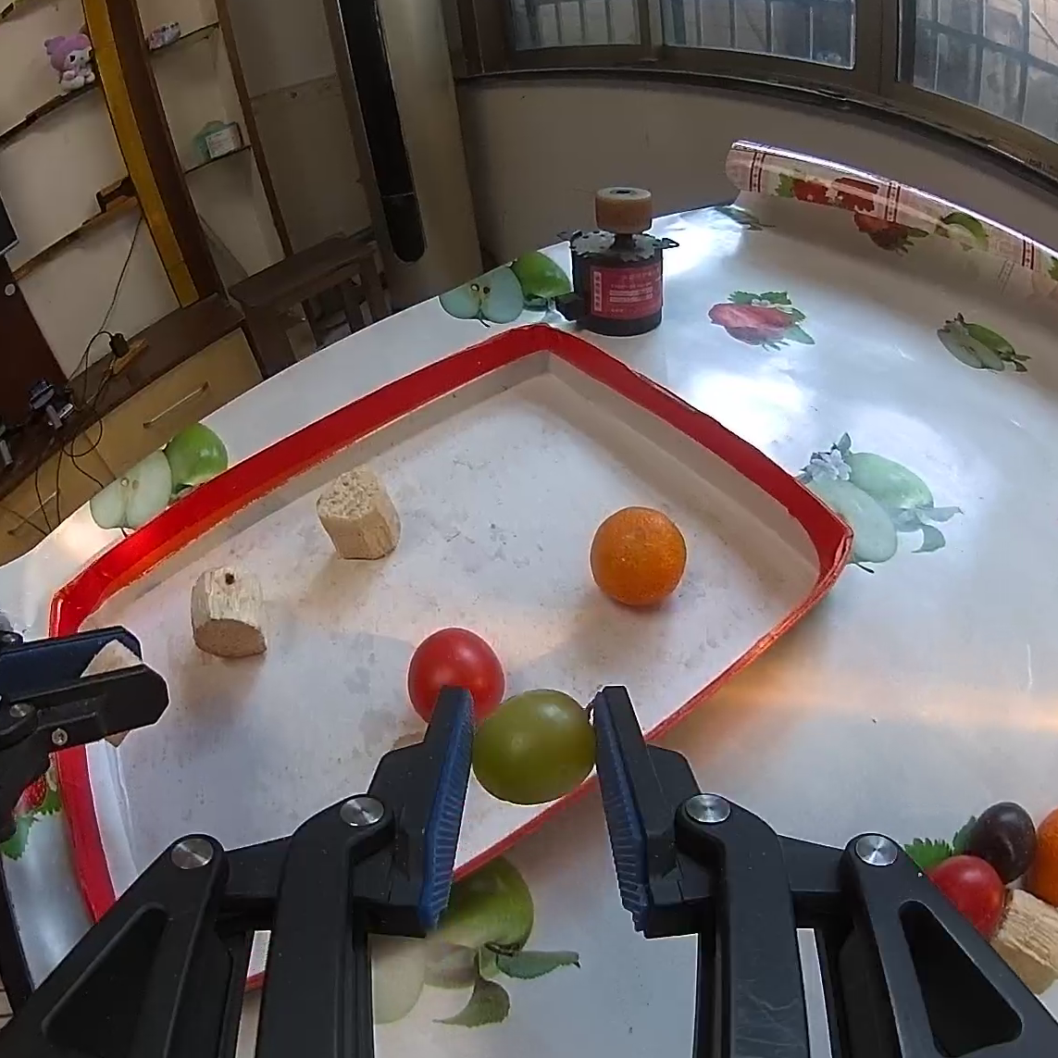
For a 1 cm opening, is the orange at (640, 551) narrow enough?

No.

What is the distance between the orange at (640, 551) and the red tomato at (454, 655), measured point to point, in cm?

About 7.1 cm.

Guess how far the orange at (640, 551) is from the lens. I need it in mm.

About 190 mm.

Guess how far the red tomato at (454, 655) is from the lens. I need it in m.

About 0.174 m.

